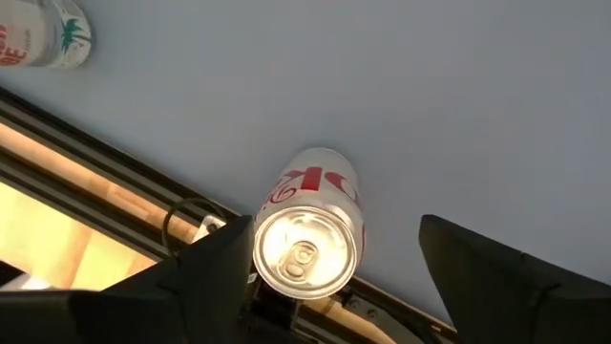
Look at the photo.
Along the approach vector, what's the offset from the TCP to the white can at <308, 223>? Measure in cm.
Answer:
3.2 centimetres
For alignment with the white can at <308, 223>, what lateral step should the arm take? Measure in cm.
Answer:
left 1.0 centimetres
